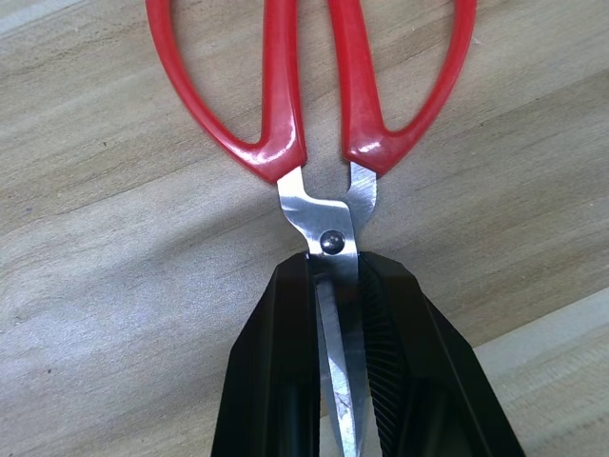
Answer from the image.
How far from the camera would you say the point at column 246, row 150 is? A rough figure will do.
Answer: 10 cm
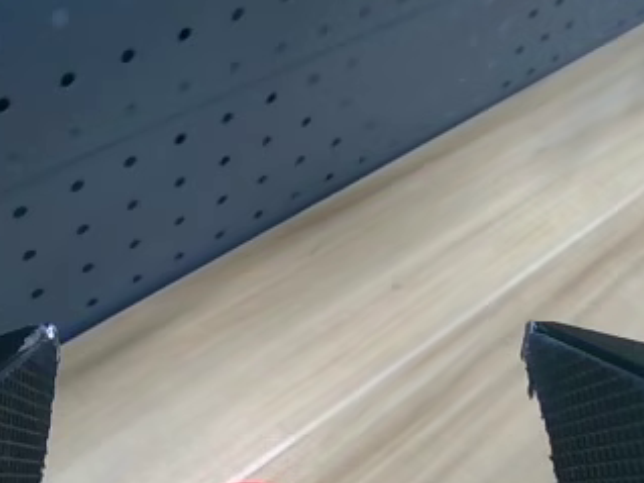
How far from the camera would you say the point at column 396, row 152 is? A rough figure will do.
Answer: 45 cm
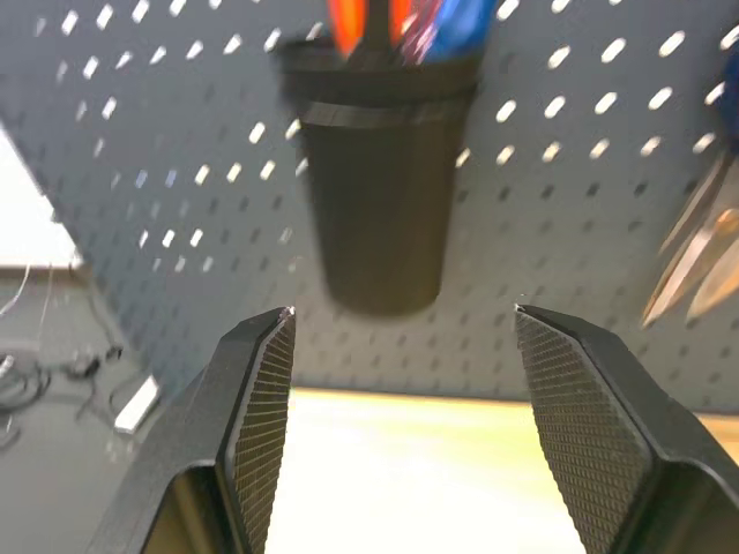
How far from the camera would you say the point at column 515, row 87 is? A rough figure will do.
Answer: 22 cm
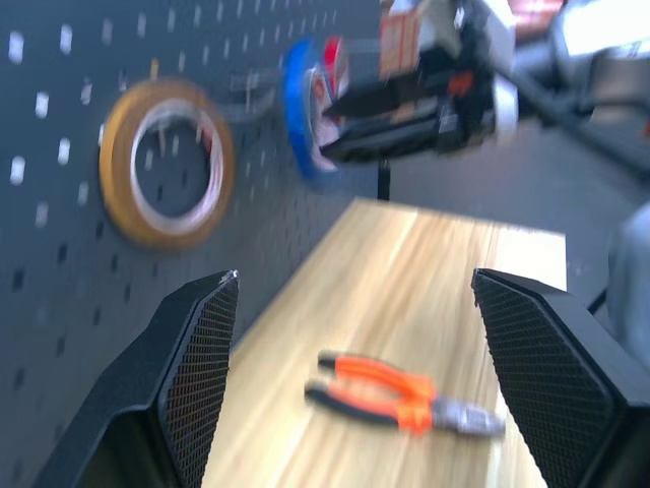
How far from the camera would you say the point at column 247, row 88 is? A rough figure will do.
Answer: 30 cm
